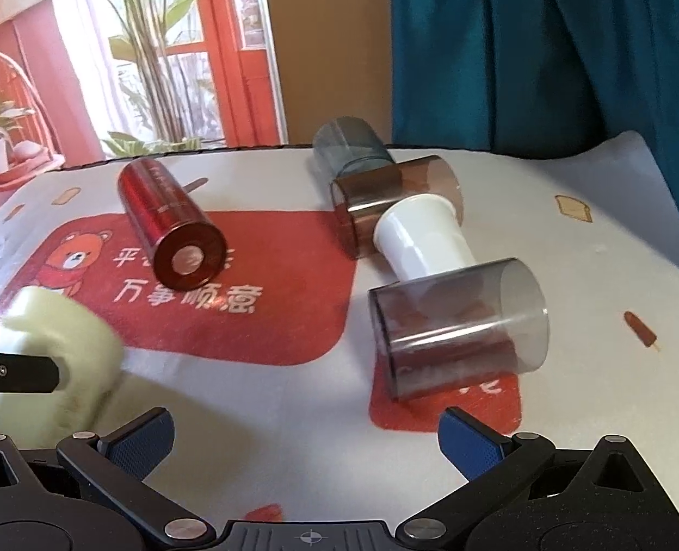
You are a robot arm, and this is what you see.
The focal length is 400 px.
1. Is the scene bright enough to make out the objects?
yes, it's well lit
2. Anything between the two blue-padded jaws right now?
no, they're open and empty
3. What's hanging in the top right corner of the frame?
a teal curtain
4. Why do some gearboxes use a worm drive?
It gives a large speed reduction in a compact space and often resists being back-driven.
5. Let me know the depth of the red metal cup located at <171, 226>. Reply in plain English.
I'd estimate 27.5 cm.
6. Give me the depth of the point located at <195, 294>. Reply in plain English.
The depth is 30.7 cm.
